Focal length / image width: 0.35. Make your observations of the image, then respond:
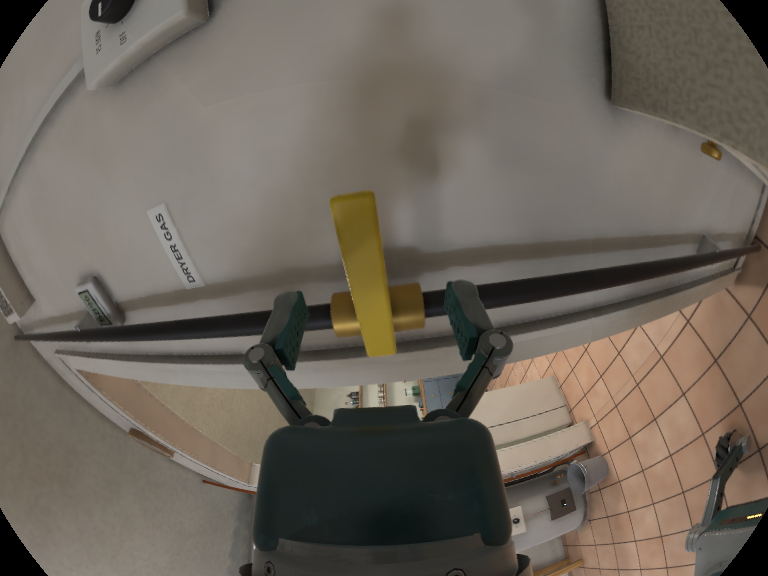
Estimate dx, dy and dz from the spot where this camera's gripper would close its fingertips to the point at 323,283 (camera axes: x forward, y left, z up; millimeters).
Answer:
(131, 54, 10)

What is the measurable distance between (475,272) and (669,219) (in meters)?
0.319

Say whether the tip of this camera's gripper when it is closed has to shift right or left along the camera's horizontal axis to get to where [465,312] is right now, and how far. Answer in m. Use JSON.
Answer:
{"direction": "right", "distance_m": 0.036}

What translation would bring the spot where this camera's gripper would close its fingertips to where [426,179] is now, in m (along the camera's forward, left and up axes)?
(0.073, -0.037, 0.090)

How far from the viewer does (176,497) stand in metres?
0.923

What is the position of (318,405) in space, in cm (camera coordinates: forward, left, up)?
(389.1, 104.5, -187.5)

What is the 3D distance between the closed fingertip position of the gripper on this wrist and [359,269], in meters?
0.029

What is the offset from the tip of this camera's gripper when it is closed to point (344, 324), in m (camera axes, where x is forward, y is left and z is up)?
(0.078, 0.026, -0.021)

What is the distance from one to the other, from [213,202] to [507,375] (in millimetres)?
2944

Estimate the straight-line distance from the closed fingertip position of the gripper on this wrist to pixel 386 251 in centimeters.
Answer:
11.9

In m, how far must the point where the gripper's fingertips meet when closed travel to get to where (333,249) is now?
0.122

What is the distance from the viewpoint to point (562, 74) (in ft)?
0.425

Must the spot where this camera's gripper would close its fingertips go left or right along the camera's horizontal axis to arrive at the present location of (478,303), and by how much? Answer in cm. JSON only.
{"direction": "right", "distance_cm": 4.3}

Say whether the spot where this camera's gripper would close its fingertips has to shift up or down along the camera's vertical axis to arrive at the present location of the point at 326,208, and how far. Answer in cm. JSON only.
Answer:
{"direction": "up", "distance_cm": 7.0}

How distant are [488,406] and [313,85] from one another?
6.035ft

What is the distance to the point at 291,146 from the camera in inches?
6.67

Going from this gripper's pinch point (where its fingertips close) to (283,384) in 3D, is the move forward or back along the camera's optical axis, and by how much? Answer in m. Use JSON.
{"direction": "back", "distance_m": 0.041}

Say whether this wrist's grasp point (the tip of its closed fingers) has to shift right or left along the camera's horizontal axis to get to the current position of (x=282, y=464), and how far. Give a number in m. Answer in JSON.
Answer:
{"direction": "left", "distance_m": 0.018}

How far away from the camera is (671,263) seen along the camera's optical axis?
19.2cm

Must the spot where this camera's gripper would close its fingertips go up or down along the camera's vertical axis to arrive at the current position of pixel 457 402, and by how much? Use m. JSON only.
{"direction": "down", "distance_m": 0.029}
